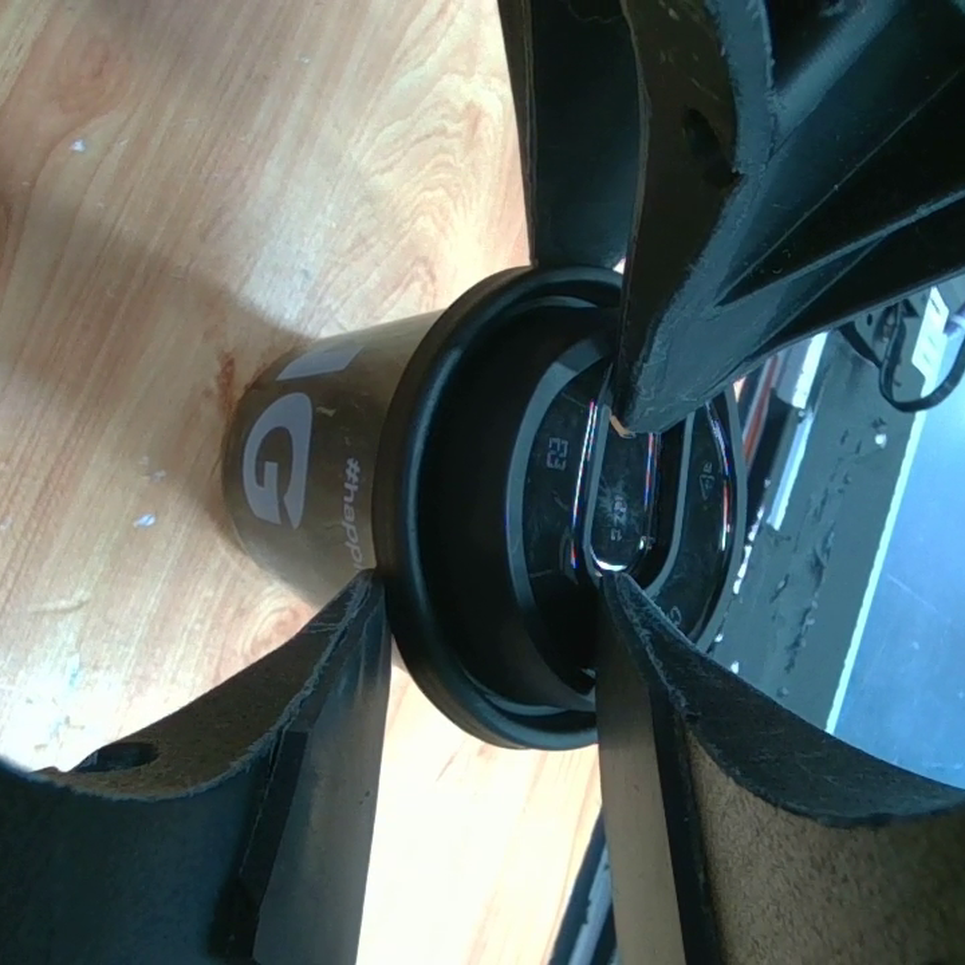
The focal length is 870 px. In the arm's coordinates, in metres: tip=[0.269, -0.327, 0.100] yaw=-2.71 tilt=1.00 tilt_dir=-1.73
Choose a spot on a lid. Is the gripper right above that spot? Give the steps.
Lid: pixel (512, 544)
Going straight down, the gripper lands at: (490, 601)
Error right in the image ≈ -0.008 m, after correcting for the viewing angle (in raw pixels, the point is right of the landing spot)
Error up in the image ≈ 0.012 m
Image right, in the arm's axes = (cos(yaw), sin(yaw)) = (cos(-2.71), sin(-2.71)) = (-0.908, -0.418)
Image up, in the arm's axes = (-sin(yaw), cos(yaw)) = (0.418, -0.908)
Move = error right × image right + error up × image up = -0.008 × (-0.908, -0.418) + 0.012 × (0.418, -0.908) = (0.012, -0.008) m
Target = tip + move = (0.269, -0.327) + (0.012, -0.008) = (0.281, -0.335) m
Length of the move = √(0.012² + (-0.008)²) = 0.014 m
Lined up (within 0.02 m)? 0.014 < 0.02, so yes
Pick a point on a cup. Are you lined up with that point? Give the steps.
Cup: pixel (320, 472)
Going straight down, the gripper lands at: (490, 601)
Error right in the image ≈ -0.013 m
Error up in the image ≈ 0.020 m
Image right, in the arm's axes = (cos(yaw), sin(yaw)) = (cos(-2.71), sin(-2.71)) = (-0.908, -0.418)
Image up, in the arm's axes = (-sin(yaw), cos(yaw)) = (0.418, -0.908)
Move = error right × image right + error up × image up = -0.013 × (-0.908, -0.418) + 0.020 × (0.418, -0.908) = (0.020, -0.013) m
Target = tip + move = (0.269, -0.327) + (0.020, -0.013) = (0.289, -0.340) m
Length of the move = √(0.020² + (-0.013)²) = 0.024 m
Lined up (within 0.02 m)? 0.024 ≥ 0.02, so no
